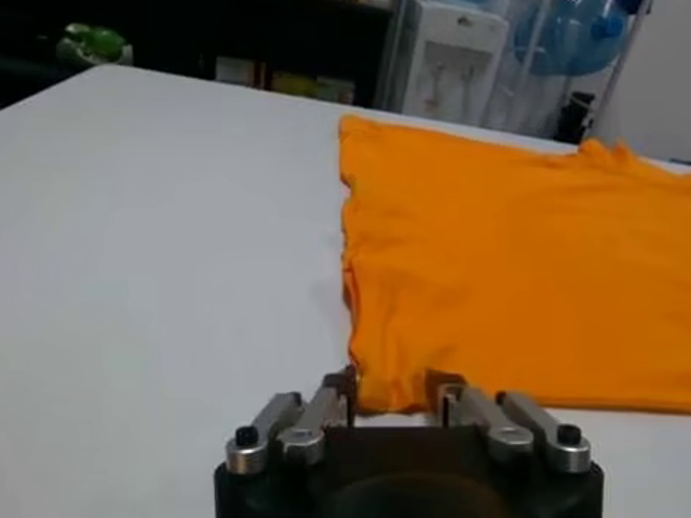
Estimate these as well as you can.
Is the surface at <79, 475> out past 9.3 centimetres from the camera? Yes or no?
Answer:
yes
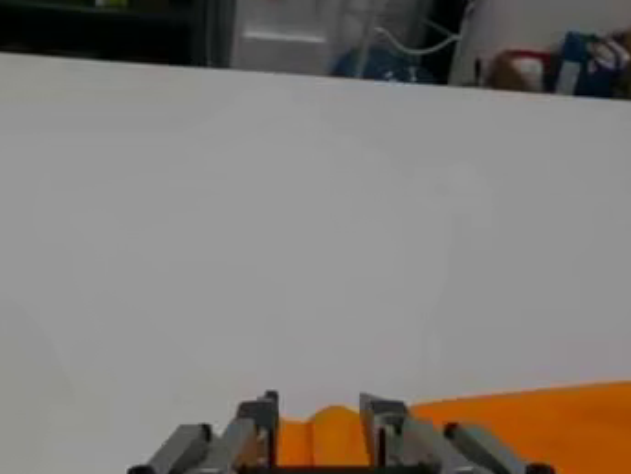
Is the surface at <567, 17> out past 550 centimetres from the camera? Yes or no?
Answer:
no
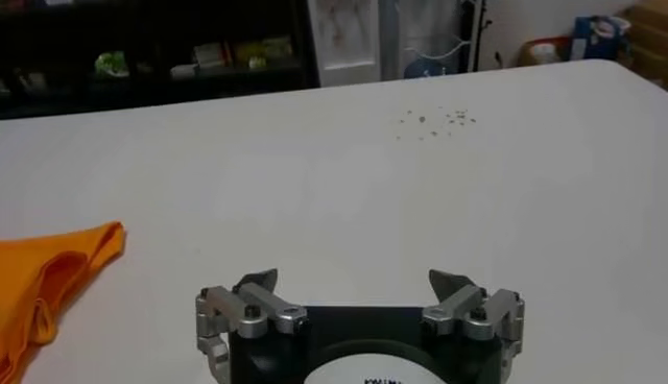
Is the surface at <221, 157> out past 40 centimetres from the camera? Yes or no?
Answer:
yes
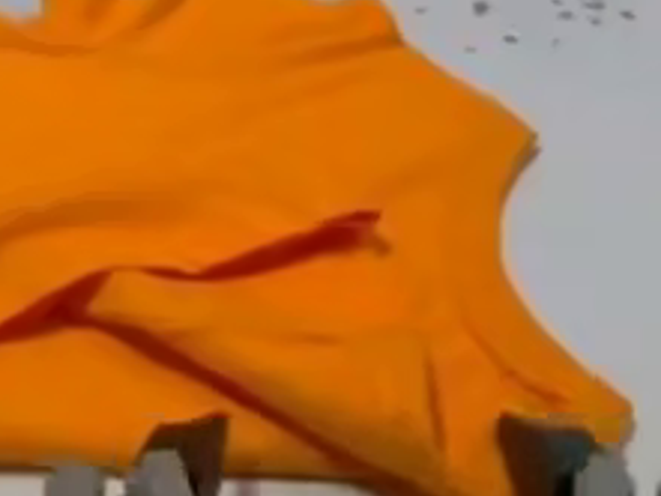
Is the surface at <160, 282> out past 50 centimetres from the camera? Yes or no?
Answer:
no
